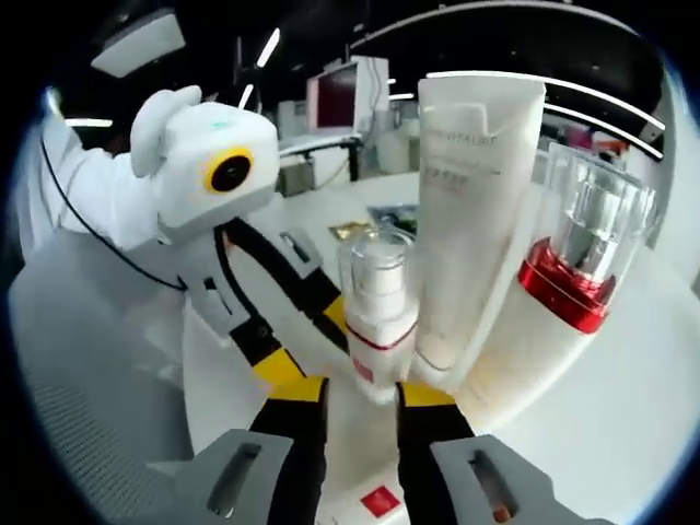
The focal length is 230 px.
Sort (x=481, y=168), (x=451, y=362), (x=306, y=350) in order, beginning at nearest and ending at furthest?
(x=481, y=168)
(x=451, y=362)
(x=306, y=350)

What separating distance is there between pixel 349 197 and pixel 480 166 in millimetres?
466

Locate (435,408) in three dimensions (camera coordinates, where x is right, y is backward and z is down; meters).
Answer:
(0.027, -0.076, 0.052)

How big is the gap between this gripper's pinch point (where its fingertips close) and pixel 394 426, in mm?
49

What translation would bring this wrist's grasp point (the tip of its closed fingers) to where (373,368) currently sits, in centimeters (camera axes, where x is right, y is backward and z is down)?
(-0.7, 2.1, -0.9)

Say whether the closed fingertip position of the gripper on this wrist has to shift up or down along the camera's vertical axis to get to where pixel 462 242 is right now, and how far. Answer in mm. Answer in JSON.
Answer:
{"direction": "up", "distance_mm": 68}

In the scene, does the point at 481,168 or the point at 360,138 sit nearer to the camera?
the point at 481,168

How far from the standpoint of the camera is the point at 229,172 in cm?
8.8

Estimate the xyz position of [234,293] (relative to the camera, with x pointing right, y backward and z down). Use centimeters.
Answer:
(-7.2, -11.4, 1.1)

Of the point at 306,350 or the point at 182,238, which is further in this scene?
the point at 306,350

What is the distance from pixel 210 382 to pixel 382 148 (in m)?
3.911

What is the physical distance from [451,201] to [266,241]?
0.364 ft

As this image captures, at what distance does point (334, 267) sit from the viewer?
0.286m

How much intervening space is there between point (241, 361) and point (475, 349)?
185 mm

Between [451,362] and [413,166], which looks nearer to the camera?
[451,362]

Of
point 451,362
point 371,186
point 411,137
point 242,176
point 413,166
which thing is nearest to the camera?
point 242,176

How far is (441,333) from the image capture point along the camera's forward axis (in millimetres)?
118

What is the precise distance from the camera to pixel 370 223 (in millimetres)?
384

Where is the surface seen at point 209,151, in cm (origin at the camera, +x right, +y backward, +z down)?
(-6.6, -7.2, -5.2)

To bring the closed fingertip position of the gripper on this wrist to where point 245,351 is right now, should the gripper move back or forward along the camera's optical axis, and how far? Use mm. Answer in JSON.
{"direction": "back", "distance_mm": 22}

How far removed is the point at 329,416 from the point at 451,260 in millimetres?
130

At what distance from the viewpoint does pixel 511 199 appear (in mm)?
66

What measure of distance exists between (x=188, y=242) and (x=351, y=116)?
0.633 metres

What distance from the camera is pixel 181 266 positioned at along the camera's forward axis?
10.2 cm

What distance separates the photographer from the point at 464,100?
0.064 m

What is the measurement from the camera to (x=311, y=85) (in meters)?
0.655

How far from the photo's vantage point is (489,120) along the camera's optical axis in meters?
0.059
